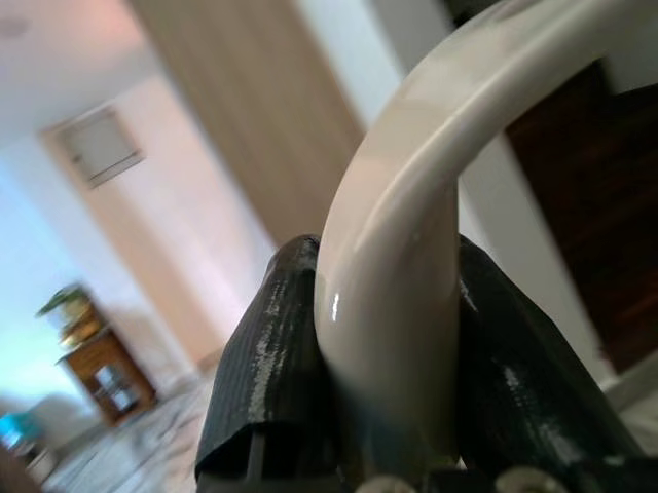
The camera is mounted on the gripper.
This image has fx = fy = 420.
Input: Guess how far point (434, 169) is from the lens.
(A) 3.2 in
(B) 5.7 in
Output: A
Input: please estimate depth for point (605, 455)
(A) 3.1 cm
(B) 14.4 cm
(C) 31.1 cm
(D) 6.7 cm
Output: D
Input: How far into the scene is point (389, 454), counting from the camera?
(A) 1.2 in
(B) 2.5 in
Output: B
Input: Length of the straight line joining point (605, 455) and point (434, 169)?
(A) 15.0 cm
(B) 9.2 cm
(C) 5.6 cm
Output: C
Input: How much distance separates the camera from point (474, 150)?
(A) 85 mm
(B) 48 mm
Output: A
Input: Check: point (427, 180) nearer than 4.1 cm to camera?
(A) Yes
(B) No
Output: B
